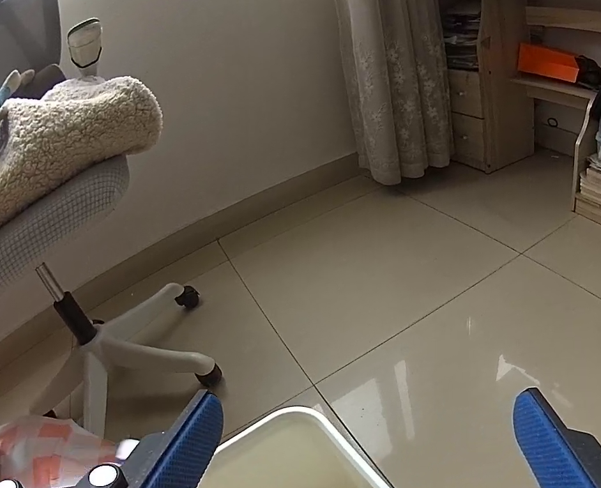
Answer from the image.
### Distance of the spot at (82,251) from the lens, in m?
1.180 meters.

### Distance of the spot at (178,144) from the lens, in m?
1.201 meters.

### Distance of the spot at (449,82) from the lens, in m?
1.189 meters.

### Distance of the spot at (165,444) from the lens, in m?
0.083 meters.

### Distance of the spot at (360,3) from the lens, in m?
0.954 meters.

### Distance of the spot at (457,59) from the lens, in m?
1.135 meters.

